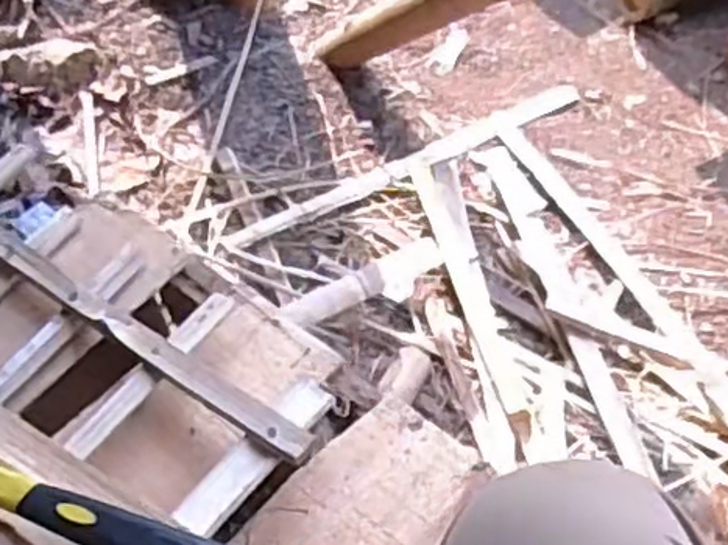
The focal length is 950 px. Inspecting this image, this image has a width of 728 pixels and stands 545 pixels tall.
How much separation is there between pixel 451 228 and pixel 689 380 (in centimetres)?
28.6

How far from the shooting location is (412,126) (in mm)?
1181

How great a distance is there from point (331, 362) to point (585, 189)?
2.058ft

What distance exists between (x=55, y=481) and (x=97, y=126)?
76.0 cm

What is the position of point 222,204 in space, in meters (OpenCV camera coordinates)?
(-0.164, -0.078, 1.092)

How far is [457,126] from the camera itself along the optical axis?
1.177 metres

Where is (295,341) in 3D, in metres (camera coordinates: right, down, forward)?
(-0.042, 0.042, 0.579)

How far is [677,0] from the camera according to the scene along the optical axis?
124.5 cm

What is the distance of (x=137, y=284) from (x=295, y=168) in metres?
0.563

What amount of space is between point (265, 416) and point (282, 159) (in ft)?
2.215

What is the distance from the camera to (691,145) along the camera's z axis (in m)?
1.170

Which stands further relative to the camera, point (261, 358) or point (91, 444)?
point (261, 358)

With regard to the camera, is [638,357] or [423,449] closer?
[423,449]

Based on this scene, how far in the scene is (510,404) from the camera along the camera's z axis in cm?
90.7

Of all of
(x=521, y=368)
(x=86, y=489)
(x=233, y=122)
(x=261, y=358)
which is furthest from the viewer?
(x=233, y=122)

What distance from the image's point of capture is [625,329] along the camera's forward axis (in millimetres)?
981

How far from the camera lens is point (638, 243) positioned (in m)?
1.069

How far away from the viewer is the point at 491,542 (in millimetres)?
398

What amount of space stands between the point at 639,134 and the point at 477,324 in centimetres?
37.0

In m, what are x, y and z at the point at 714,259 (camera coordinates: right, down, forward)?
(0.382, -0.014, 1.065)

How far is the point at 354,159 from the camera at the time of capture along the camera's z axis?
1146 millimetres

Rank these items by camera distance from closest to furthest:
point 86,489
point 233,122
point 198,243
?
1. point 86,489
2. point 198,243
3. point 233,122
